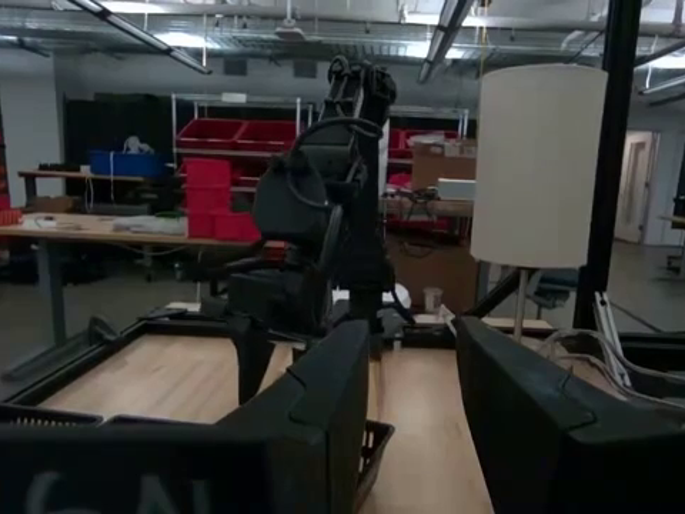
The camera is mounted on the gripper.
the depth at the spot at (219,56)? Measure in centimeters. 510.0cm.
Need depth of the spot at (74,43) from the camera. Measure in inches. 201.3in.
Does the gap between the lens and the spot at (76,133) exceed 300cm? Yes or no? Yes.
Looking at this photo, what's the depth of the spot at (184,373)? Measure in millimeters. 620mm.
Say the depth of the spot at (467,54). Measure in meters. 4.666m.
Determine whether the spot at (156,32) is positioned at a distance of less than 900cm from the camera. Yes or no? Yes.
